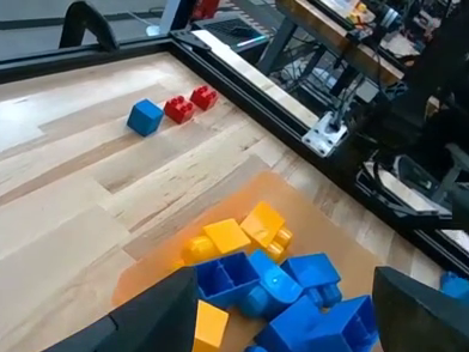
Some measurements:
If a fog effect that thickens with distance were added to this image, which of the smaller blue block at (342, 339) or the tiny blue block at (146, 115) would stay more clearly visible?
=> the smaller blue block
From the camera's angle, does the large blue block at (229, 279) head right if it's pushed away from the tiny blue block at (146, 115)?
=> yes
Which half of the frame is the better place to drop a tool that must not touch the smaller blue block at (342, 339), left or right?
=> left
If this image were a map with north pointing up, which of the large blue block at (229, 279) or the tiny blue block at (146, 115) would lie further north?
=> the tiny blue block
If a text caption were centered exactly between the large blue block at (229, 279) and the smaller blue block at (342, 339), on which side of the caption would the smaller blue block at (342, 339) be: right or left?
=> right
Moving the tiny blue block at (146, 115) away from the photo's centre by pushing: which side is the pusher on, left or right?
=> right
